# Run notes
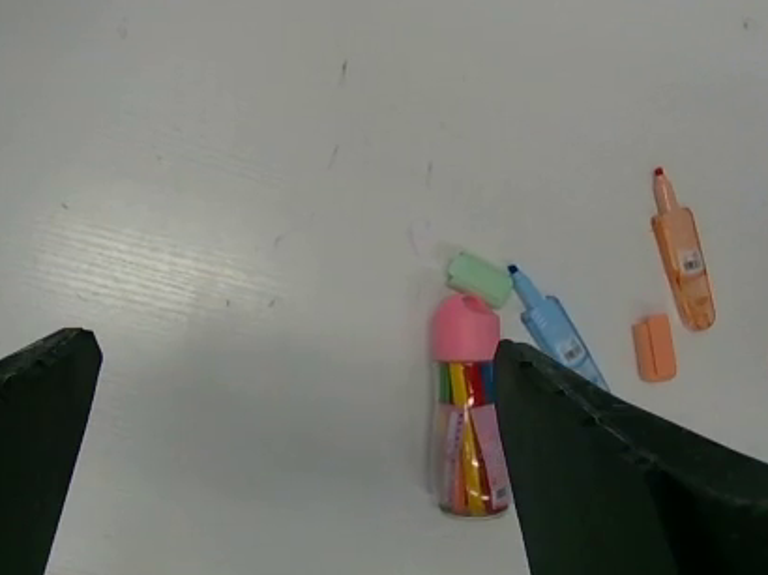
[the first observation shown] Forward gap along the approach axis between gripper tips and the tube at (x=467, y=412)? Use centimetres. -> About 13.2 cm
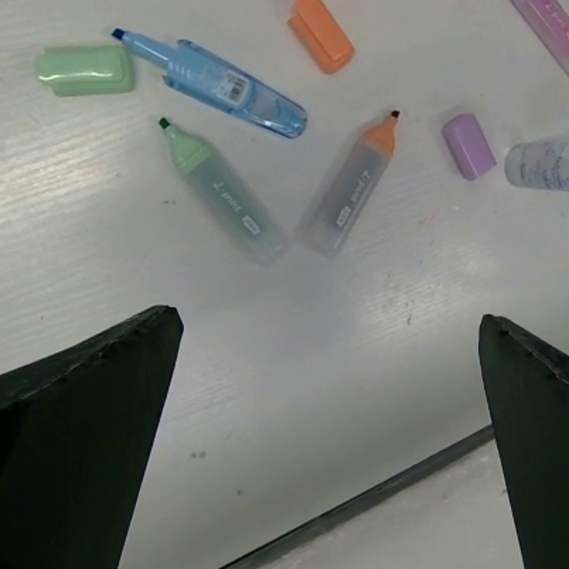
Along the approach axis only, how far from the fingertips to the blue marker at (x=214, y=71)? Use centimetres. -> About 19.3 cm
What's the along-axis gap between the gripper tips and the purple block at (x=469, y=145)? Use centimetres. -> About 21.0 cm
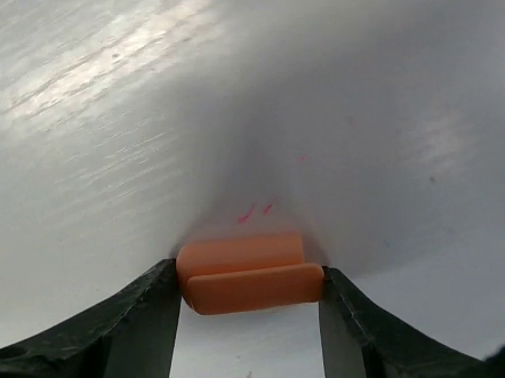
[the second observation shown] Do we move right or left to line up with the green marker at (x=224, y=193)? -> Left
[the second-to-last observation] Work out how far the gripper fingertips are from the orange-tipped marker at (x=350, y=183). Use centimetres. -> About 20.8 cm
